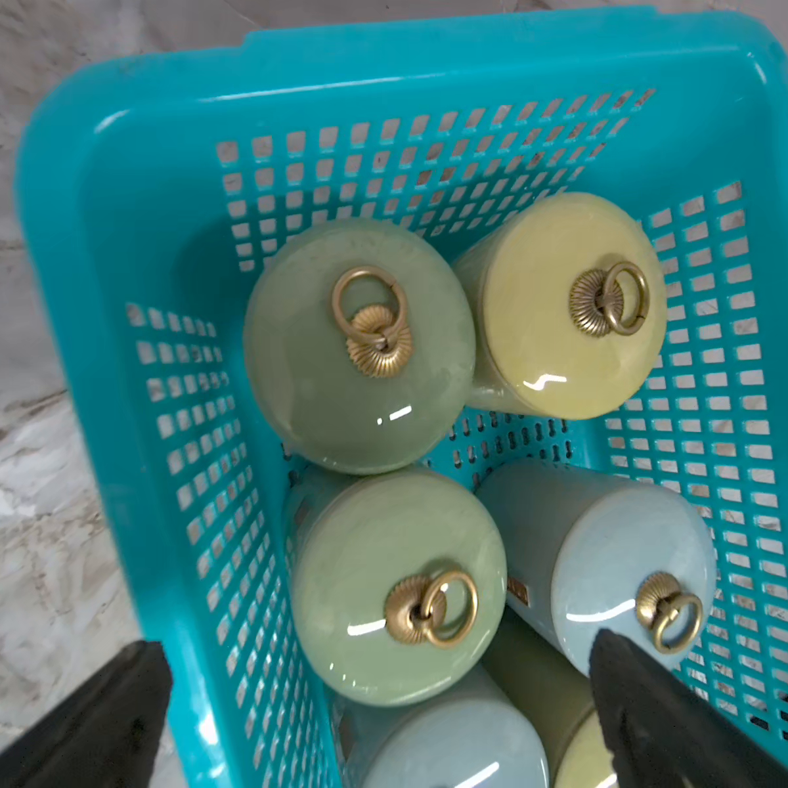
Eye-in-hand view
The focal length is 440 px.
the pale green tea canister at <394, 543> span across: 7.7 cm
point-to-point distance the yellow canister at <560, 280>–the pale green tea canister at <394, 543>: 10.5 cm
